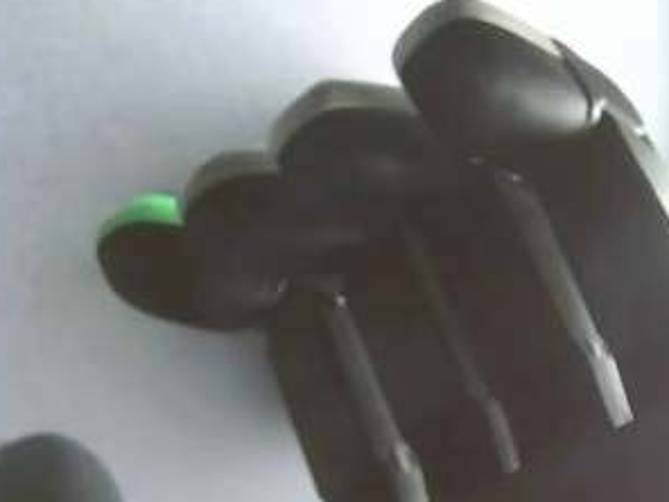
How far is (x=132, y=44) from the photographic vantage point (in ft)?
0.939

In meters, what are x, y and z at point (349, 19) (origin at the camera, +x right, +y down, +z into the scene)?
(0.007, -0.090, 0.312)

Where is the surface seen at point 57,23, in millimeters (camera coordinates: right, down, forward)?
(-91, -74, 273)

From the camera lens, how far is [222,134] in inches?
12.69

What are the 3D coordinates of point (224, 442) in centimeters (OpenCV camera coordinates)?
(-6.9, 11.9, 46.3)

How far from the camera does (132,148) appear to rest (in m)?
0.312

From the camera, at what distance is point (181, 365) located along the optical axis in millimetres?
402

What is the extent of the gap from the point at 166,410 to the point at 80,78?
20.1 centimetres

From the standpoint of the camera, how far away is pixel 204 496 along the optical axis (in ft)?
1.633

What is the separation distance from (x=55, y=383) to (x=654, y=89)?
347 millimetres

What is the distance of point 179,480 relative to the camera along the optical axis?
1.550ft

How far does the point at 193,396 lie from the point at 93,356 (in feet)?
0.228

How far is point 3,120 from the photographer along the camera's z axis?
0.937 feet

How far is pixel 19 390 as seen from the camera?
370mm

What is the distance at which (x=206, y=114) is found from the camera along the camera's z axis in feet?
1.032
